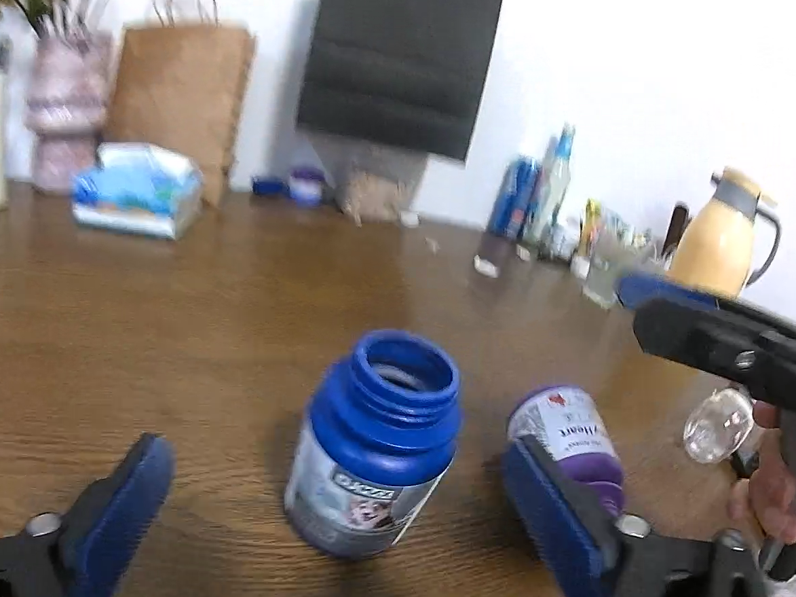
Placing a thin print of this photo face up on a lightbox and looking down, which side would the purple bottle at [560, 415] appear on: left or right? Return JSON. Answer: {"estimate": "right"}
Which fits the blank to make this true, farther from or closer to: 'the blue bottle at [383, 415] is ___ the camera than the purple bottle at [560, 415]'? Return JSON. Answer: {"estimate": "closer to"}
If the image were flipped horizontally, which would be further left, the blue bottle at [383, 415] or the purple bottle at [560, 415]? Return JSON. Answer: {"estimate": "the purple bottle"}
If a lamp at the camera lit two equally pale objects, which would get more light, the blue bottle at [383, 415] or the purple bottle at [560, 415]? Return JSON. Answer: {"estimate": "the blue bottle"}
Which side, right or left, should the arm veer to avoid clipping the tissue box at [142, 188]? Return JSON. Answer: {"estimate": "right"}
